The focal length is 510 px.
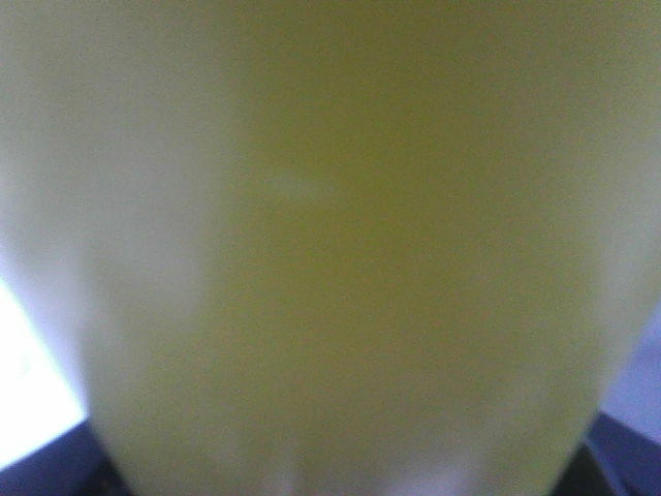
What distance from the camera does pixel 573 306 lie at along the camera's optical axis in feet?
0.288

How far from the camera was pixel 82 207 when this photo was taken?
2.30 inches

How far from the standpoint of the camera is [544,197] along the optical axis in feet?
0.223

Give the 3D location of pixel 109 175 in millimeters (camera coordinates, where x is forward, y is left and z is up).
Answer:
(56, 24, 7)

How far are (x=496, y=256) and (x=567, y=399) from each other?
0.225ft

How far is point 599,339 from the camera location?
0.113 meters

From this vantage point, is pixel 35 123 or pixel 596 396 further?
pixel 596 396

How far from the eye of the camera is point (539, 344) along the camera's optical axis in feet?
0.230

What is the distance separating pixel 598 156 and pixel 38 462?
0.257ft

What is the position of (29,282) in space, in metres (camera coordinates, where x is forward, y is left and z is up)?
(0.076, 0.044, -0.007)

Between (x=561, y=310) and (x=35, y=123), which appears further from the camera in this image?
(x=561, y=310)

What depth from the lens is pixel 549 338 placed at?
79 mm

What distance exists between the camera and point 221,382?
0.051m

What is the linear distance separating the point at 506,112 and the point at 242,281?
0.122 ft

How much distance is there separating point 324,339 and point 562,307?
49mm

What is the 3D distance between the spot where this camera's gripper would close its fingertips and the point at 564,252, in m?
0.059

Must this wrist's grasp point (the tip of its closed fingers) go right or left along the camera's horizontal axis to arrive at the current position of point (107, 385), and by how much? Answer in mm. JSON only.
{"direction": "left", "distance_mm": 26}

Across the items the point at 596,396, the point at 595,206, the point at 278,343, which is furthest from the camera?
the point at 596,396

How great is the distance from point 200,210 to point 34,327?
3.8 cm

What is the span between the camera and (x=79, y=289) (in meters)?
0.061

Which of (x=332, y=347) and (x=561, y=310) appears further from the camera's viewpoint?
(x=561, y=310)

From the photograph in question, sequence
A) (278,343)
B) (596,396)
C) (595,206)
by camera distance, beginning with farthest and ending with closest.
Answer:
(596,396) → (595,206) → (278,343)

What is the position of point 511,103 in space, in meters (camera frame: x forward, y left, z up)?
(0.062, -0.022, 0.016)

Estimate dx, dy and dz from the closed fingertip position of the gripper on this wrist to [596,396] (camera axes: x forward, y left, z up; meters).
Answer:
(0.008, -0.062, -0.007)

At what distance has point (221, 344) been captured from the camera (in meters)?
0.051
